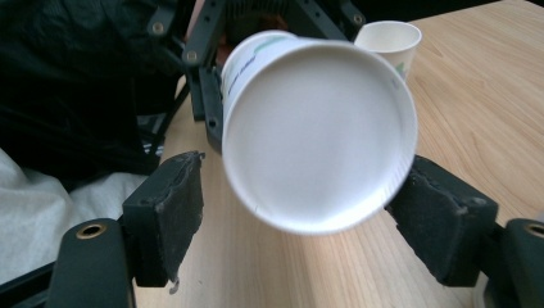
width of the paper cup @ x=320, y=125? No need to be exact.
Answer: For the paper cup @ x=320, y=125, the width is 6cm.
